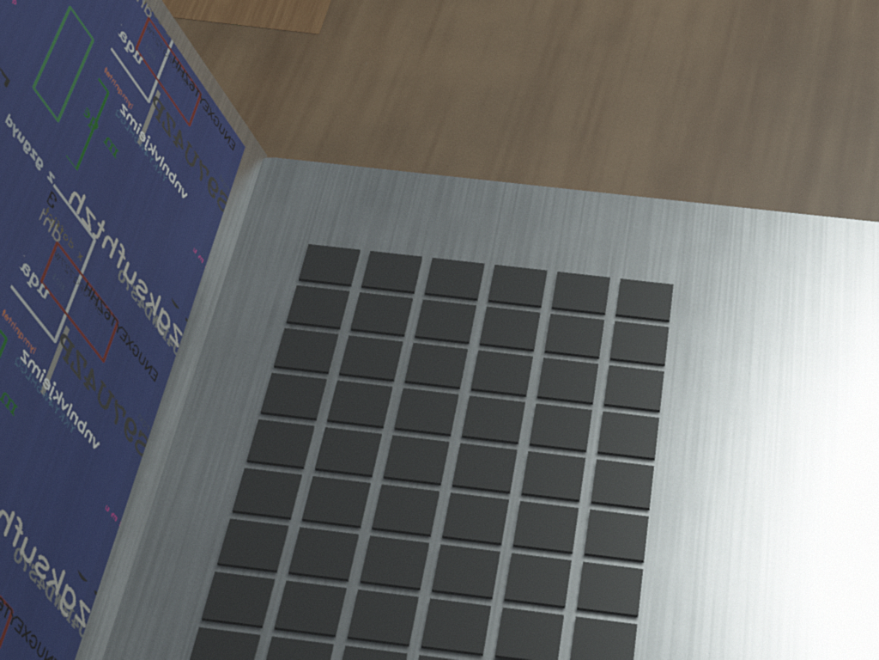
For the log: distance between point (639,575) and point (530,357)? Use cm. Going straight from point (639,575) to point (530,357) covers 8.7 centimeters.
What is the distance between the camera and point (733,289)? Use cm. Point (733,289) lies at roughly 69.5 centimeters from the camera.
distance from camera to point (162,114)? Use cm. The range from the camera to point (162,114) is 68.5 centimeters.
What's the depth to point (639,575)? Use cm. Point (639,575) sits 61.0 centimeters from the camera.
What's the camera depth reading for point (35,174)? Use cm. The depth of point (35,174) is 61.6 centimeters.
